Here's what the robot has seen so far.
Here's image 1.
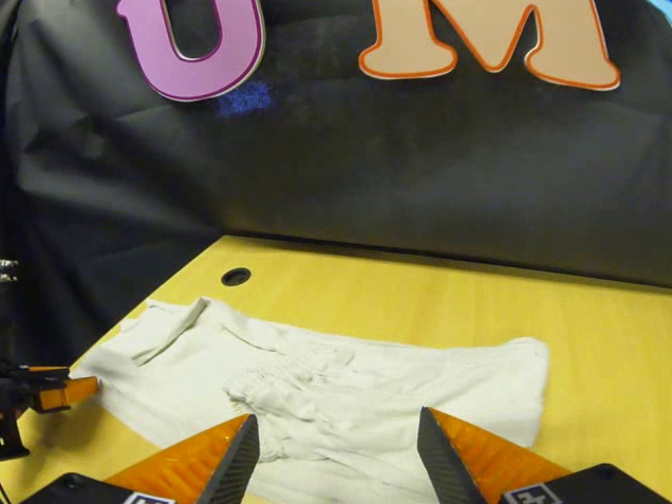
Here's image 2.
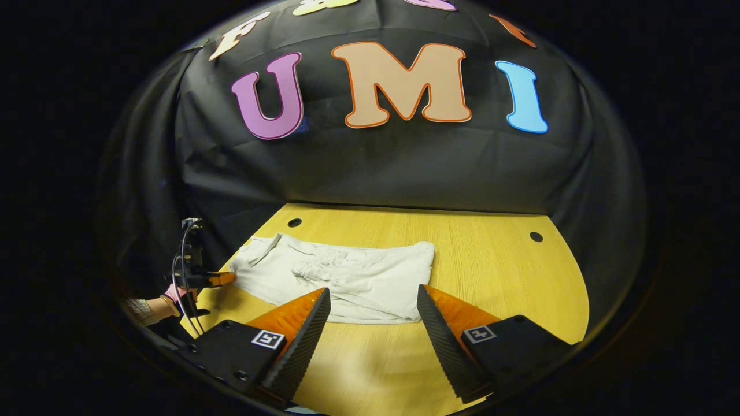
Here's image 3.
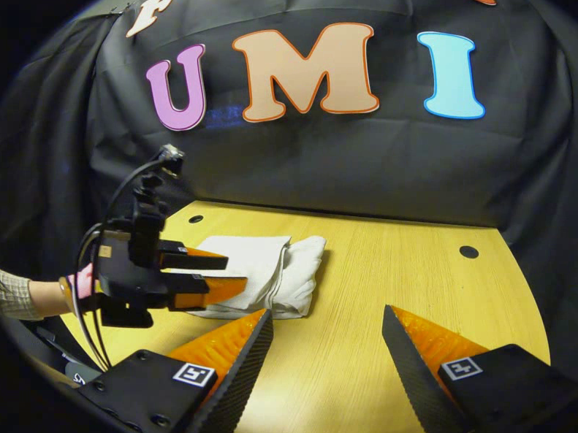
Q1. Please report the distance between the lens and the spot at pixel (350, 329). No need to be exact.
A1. 351 millimeters or so.

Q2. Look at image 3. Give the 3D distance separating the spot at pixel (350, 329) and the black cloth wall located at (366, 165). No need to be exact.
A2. I'd say 447 millimeters.

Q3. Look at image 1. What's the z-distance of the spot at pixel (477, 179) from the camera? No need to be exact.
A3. 438 millimeters or so.

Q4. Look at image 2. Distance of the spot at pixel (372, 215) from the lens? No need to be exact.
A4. About 661 millimeters from the camera.

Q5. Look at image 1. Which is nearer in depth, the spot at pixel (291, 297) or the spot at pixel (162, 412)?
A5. It looks like the spot at pixel (162, 412) is nearer.

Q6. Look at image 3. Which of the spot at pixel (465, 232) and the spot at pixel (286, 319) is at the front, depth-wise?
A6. The spot at pixel (286, 319), it seems.

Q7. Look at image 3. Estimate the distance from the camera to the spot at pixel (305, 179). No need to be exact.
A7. Roughly 669 millimeters from the viewpoint.

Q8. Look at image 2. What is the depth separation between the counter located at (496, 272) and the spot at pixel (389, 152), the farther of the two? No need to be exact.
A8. About 136 millimeters.

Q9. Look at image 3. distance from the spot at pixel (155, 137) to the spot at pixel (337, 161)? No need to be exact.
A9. Roughly 685 millimeters.

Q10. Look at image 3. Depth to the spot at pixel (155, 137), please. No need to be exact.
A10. 740 millimeters, roughly.

